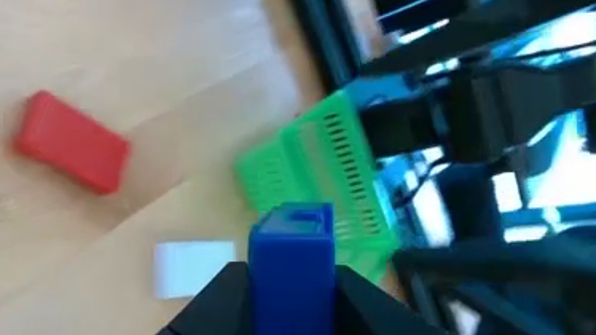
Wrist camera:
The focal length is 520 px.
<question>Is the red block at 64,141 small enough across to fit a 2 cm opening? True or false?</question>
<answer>False</answer>
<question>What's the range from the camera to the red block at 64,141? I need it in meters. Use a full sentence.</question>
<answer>In this image, the depth of the red block at 64,141 is roughly 0.278 m.</answer>
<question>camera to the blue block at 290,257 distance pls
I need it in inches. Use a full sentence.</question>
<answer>From the viewpoint of this photo, the blue block at 290,257 is 3.7 in away.</answer>
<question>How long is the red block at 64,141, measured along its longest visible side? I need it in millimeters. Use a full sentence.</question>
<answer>The actual length of the red block at 64,141 is close to 60 mm.</answer>
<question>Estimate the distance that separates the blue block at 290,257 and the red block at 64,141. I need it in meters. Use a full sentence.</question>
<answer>The blue block at 290,257 and the red block at 64,141 are 0.215 m apart.</answer>
